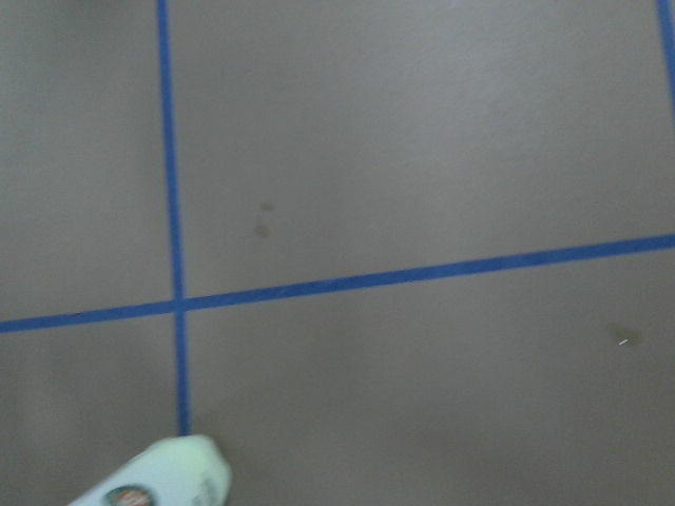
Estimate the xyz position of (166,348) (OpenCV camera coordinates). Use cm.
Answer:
(-13.9, 7.9, 39.4)

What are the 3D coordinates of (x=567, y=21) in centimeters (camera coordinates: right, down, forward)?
(17.8, -17.8, 37.5)

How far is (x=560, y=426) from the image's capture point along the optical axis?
347 mm

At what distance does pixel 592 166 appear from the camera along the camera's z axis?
36.2 centimetres

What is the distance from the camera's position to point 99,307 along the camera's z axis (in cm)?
40.6

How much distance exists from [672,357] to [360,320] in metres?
0.222

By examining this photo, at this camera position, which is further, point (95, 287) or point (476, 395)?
point (95, 287)

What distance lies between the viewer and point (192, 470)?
341 millimetres

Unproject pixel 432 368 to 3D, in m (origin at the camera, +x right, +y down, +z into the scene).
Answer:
(0.071, 0.088, 0.363)

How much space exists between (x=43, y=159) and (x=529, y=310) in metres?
0.425

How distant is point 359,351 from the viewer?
37.2 cm

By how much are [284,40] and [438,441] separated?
341 millimetres

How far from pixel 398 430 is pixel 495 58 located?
0.970ft

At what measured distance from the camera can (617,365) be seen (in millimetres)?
346

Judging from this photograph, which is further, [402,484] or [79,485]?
[79,485]

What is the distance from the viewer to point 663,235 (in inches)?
13.79

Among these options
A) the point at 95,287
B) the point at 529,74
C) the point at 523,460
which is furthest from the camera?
the point at 95,287

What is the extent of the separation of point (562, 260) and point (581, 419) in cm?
11.3

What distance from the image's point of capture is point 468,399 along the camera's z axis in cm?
35.7

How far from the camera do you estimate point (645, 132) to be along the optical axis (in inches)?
14.14

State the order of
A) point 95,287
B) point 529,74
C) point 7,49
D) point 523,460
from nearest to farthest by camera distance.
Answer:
point 523,460 < point 529,74 < point 95,287 < point 7,49

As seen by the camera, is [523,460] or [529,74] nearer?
[523,460]

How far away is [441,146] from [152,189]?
9.48 inches
